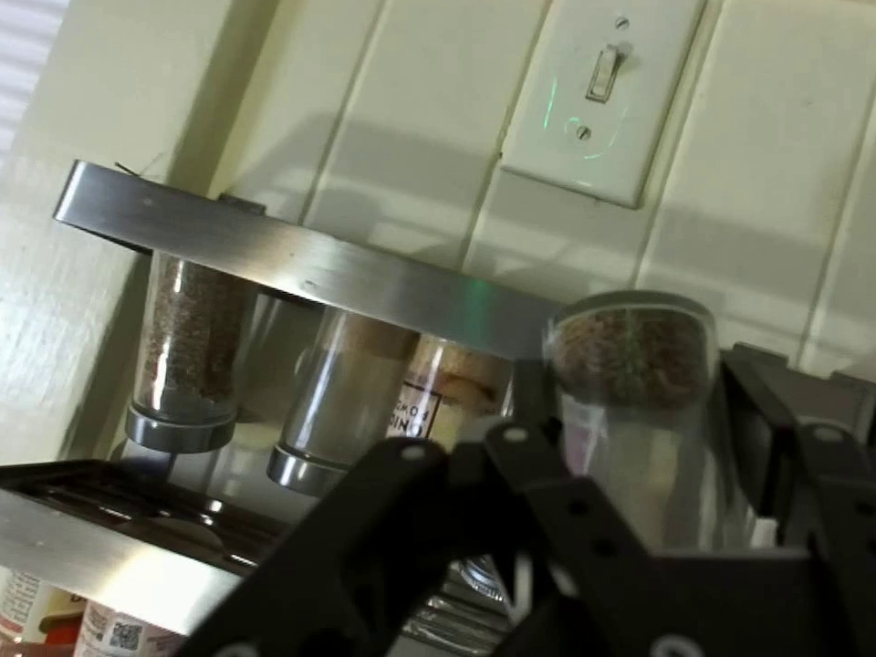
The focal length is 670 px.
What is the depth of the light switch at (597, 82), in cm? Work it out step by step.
Real span ≈ 7.2 cm
Edges: (532, 61), (670, 106)
Apparent span = sqrt((670 - 532)^2 + (106 - 61)^2) = 145 px
Depth = focal length * real span / apparent span = 670 * 7.2 / 145 = 33.3 cm
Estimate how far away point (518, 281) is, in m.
0.323
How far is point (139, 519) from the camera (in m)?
0.276
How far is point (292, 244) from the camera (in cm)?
24.3
